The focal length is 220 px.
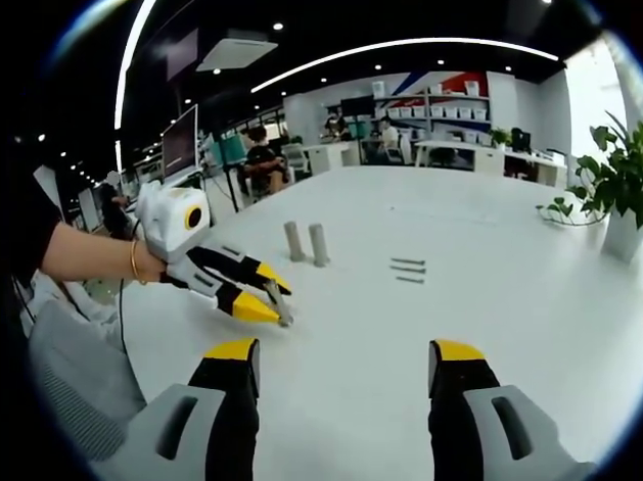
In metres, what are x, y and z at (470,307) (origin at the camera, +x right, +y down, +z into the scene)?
(0.174, 0.079, 0.201)

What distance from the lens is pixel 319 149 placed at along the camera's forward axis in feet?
11.33

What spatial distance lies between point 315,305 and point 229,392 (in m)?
0.18

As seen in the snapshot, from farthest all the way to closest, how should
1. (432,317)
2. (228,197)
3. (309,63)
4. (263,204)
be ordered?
(309,63) > (228,197) > (263,204) > (432,317)

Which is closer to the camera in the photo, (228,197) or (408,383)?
(408,383)

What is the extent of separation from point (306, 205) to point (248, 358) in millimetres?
536

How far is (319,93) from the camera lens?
5.20 metres

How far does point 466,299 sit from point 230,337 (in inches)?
11.44

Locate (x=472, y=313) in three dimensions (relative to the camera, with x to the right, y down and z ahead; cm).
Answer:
(17.2, 8.3, 19.4)

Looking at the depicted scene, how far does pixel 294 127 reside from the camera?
5635 mm

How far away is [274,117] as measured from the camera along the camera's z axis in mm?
5588

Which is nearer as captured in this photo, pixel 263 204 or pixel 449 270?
pixel 449 270

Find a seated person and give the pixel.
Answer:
[261,150]

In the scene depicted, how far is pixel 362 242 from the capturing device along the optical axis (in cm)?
38.1

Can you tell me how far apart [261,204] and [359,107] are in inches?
146.63

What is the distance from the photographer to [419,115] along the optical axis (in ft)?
13.68

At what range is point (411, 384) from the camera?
5.74 inches

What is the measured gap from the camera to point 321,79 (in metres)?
4.81
